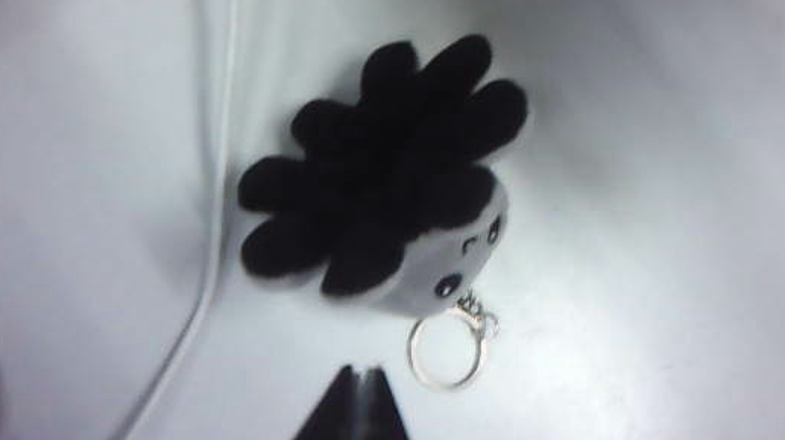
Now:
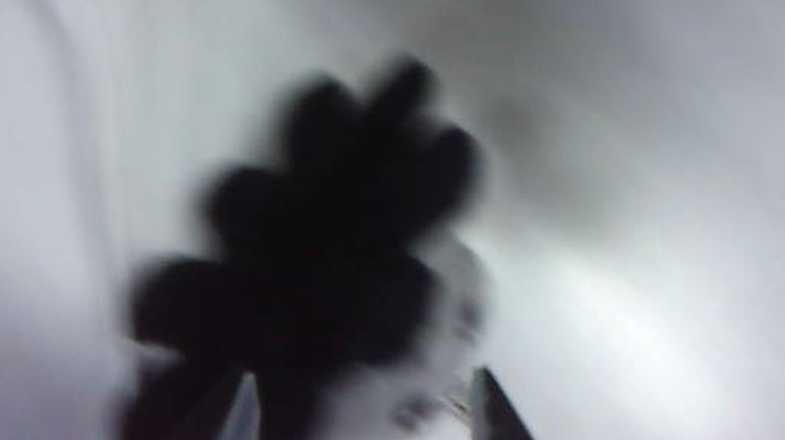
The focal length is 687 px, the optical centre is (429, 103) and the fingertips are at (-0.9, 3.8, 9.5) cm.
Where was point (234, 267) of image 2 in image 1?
[320, 165]
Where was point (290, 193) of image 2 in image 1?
[373, 121]
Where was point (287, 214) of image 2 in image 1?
[369, 134]
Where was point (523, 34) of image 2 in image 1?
[554, 37]
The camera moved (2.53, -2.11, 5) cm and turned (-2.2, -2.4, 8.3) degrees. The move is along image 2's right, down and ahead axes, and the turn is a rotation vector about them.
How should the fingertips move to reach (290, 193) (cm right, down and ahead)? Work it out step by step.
In image 1: (373, 121)
Lens distortion: small
Corrected for the turn = (373, 121) rotated by (2.2, 2.4, -8.3) degrees = (403, 100)
Shift in x = 403 − 290 = 113 px
Pixels from centre = 403 − 429 = -26 px
Depth = (focal length × move right − pixels from centre × move ahead) / shift = (687 × 2.53 − (-26) × 5) / 113 = (1738.11 − (-130)) / 113 = 1868.11 / 113 = 16.5 cm
Right of the camera = (x − centre x) × depth / focal length = (290 − 429) × 16.5 / 687 = -3.3 cm
Down from the camera = (y − centre y) × depth / focal length = (193 − 103) × 16.5 / 687 = 2.2 cm
From the fingertips = (right, down, depth) − fingertips = (-3.3, 2.2, 16.5) − (-0.9, 3.8, 9.5) = (-2.4, -1.6, 7.0) cm
Would closing now pinch that exact spot? no
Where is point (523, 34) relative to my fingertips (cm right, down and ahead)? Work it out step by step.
In image 1: (554, 37)
Lens distortion: small
Corrected for the turn = (554, 37) rotated by (2.2, 2.4, -8.3) degrees = (572, -10)
Shift in x = 572 − 523 = 49 px
Pixels from centre = 572 − 429 = 143 px
Depth = (focal length × move right − pixels from centre × move ahead) / shift = (687 × 2.53 − 143 × 5) / 49 = (1738.11 − 715) / 49 = 1023.11 / 49 = 20.9 cm
Right of the camera = (x − centre x) × depth / focal length = (523 − 429) × 20.9 / 687 = 2.9 cm
Down from the camera = (y − centre y) × depth / focal length = (34 − 103) × 20.9 / 687 = -2.1 cm
From the fingertips = (right, down, depth) − fingertips = (2.9, -2.1, 20.9) − (-0.9, 3.8, 9.5) = (3.8, -5.9, 11.4) cm
Would closing now pinch that exact spot? no
